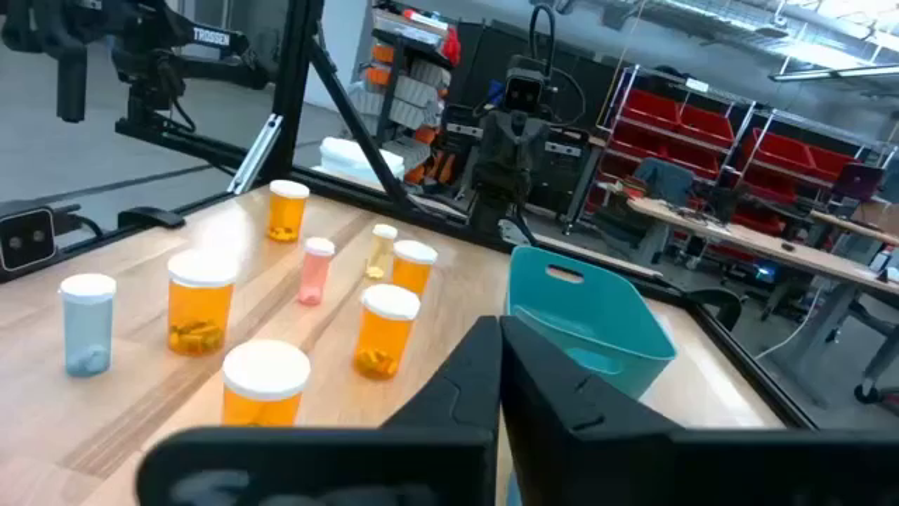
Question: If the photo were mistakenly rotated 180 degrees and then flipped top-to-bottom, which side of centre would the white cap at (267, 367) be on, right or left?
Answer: Right.

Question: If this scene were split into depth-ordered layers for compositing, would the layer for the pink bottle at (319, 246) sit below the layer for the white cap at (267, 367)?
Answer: Yes.

